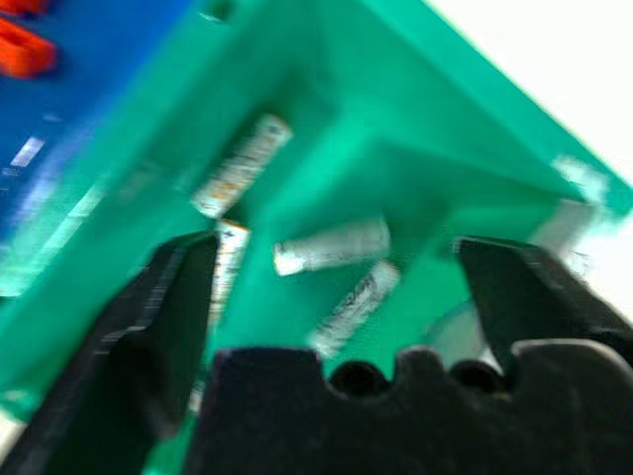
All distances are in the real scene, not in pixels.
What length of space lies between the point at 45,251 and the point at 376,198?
13.5 centimetres

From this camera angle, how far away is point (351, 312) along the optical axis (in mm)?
192

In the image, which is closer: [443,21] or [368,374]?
[368,374]

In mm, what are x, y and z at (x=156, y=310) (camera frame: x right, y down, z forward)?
(-25, 12, 62)

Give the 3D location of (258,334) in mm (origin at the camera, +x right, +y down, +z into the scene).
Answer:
(-26, 48, 192)

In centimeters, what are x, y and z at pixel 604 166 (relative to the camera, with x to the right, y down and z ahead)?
(7.4, -1.8, 9.7)

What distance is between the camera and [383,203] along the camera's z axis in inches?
7.34

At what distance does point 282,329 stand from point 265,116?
0.10 metres

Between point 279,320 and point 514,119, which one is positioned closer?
point 514,119

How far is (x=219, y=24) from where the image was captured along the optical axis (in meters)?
0.09

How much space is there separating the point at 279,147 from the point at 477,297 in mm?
112

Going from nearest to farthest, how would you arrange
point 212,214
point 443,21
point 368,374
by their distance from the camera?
point 368,374 < point 443,21 < point 212,214

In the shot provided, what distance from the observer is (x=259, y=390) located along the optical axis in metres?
0.05

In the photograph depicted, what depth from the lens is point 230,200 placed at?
0.17m

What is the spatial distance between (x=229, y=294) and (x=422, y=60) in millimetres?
135

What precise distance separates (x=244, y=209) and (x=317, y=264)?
0.04 meters

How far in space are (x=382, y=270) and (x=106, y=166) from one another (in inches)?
5.26

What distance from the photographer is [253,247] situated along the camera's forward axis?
187mm

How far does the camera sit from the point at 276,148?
174 millimetres

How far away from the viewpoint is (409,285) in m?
0.19

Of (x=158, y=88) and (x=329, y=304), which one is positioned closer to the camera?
(x=158, y=88)

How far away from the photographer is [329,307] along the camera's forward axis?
0.631ft

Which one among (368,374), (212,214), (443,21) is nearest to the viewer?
(368,374)
